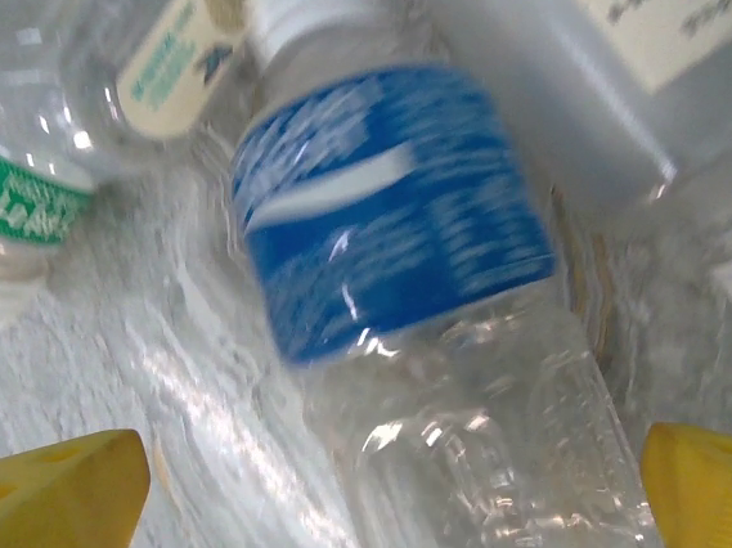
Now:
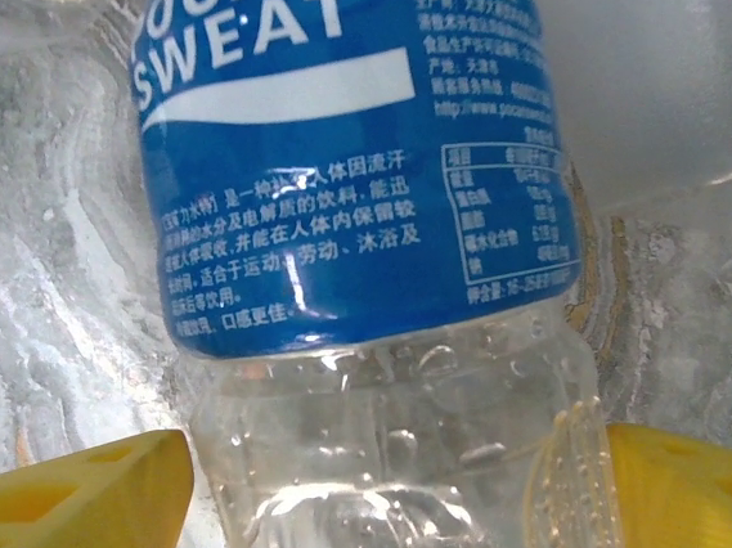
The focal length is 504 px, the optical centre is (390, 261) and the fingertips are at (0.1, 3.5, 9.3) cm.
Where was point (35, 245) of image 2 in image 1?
[158, 304]
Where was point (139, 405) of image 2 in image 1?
[236, 416]
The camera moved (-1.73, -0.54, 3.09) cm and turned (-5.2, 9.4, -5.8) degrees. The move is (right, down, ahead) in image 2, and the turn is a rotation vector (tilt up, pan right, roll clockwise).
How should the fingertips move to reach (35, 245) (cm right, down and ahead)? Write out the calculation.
Match in image 1: (158, 304)
Lens distortion: small
Without the rotation = (158, 304) rotated by (5.2, -9.4, 5.8) degrees = (48, 230)
Parallax in y = 230 - 245 = -15 px
Pixels from centre = 230 - 261 = -31 px
Depth = (focal length · move down - pixels from centre · move ahead) / parallax = (504 · (-0.54) - (-31) · 3.09) / (-15) = (-272.16 - (-95.79)) / (-15) = -176.37 / (-15) = 11.8 cm
Right of the camera = (x - centre x) · depth / focal length = (35 - 390) · 11.8 / 504 = -8.3 cm
Down from the camera = (y - centre y) · depth / focal length = (245 - 261) · 11.8 / 504 = -0.4 cm
Offset = (right, down, depth) - fingertips = (-8.3, -0.4, 11.8) - (0.1, 3.5, 9.3) = (-8.4, -3.9, 2.5) cm
Is that point where the fingertips would close? no
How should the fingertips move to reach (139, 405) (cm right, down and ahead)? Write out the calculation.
Match in image 1: (236, 416)
Lens distortion: small
Without the rotation = (236, 416) rotated by (5.2, -9.4, 5.8) degrees = (131, 355)
Parallax in y = 355 - 405 = -50 px
Pixels from centre = 355 - 261 = 94 px
Depth = (focal length · move down - pixels from centre · move ahead) / parallax = (504 · (-0.54) - 94 · 3.09) / (-50) = (-272.16 - 290.46) / (-50) = -562.62 / (-50) = 11.3 cm
Right of the camera = (x - centre x) · depth / focal length = (139 - 390) · 11.3 / 504 = -5.6 cm
Down from the camera = (y - centre y) · depth / focal length = (405 - 261) · 11.3 / 504 = 3.2 cm
Offset = (right, down, depth) - fingertips = (-5.6, 3.2, 11.3) - (0.1, 3.5, 9.3) = (-5.7, -0.3, 2.0) cm
Is that point where the fingertips would close? no
